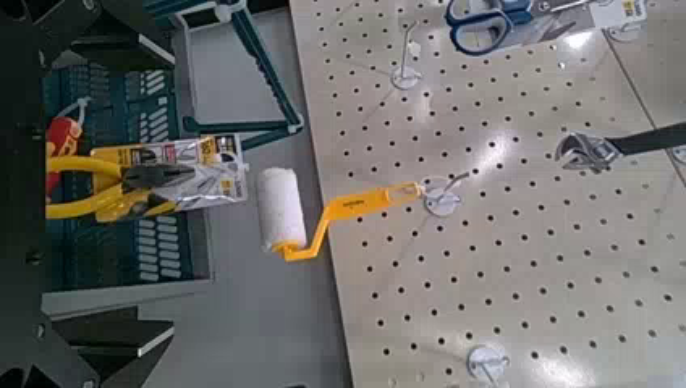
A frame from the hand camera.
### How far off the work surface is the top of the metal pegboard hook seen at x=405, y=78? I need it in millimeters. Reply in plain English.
Its top is 38 mm up.

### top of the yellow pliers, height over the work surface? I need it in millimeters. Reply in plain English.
It reaches 195 mm.

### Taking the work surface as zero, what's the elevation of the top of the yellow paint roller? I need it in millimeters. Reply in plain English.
It reaches 125 mm.

